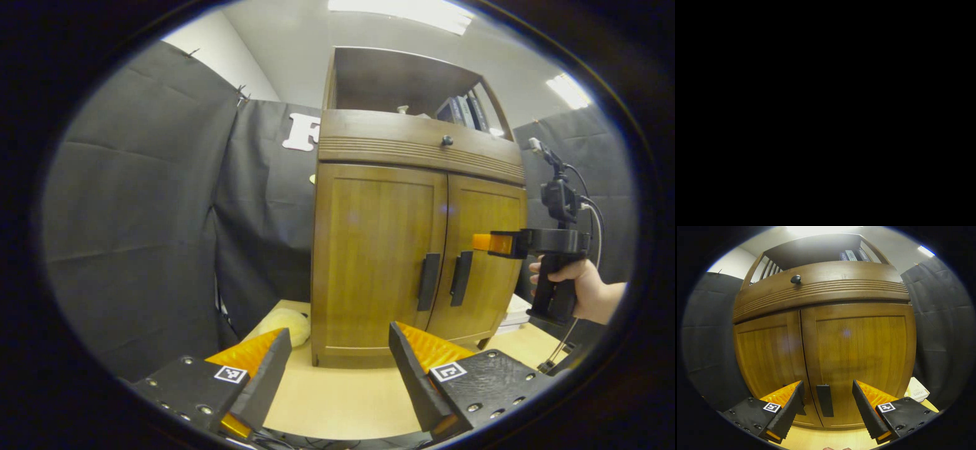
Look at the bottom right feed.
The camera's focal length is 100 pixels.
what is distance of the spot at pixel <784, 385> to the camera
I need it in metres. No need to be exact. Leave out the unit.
0.22
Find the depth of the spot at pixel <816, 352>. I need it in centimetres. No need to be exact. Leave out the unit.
21
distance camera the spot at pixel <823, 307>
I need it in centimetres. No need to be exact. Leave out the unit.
20
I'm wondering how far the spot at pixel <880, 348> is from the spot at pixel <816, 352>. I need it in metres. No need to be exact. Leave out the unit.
0.14
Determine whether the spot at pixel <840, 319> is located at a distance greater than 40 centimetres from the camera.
no
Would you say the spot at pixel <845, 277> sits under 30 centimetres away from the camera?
yes
